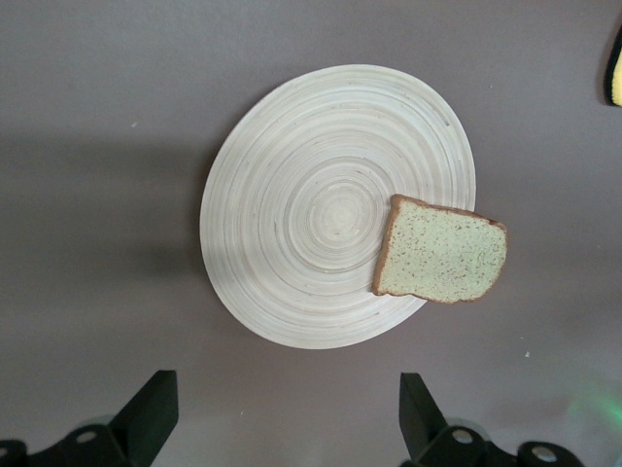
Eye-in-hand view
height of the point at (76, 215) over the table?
0.0 centimetres
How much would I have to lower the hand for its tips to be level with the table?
23.5 centimetres
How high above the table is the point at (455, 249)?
5.5 centimetres
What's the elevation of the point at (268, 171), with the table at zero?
2.0 centimetres
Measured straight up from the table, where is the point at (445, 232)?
4.9 centimetres
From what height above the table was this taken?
35.9 centimetres
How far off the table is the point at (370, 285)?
1.8 centimetres
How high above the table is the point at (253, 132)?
3.5 centimetres
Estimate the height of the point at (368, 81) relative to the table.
3.5 centimetres
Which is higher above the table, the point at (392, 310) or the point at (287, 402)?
the point at (392, 310)
